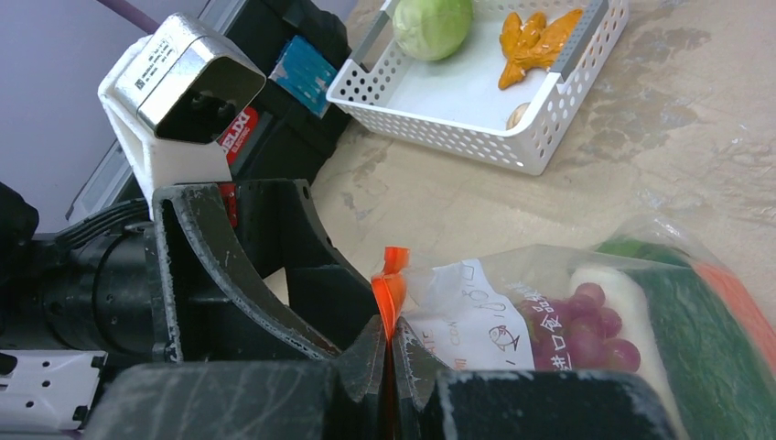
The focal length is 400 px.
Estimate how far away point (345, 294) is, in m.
0.21
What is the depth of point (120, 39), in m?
0.56
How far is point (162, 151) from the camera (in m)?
0.15
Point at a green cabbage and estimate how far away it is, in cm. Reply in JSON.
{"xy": [432, 22], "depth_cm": 45.3}
